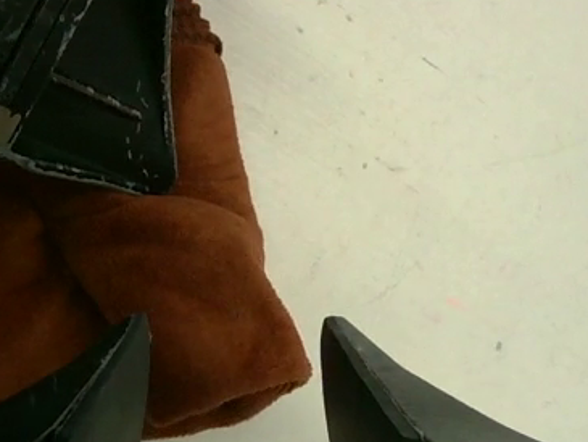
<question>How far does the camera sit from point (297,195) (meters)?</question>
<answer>0.275m</answer>
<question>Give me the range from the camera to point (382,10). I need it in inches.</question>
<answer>12.1in</answer>
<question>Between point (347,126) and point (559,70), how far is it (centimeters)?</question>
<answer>14.4cm</answer>
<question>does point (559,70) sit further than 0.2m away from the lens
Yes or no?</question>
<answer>yes</answer>
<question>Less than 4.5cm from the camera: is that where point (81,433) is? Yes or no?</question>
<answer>no</answer>
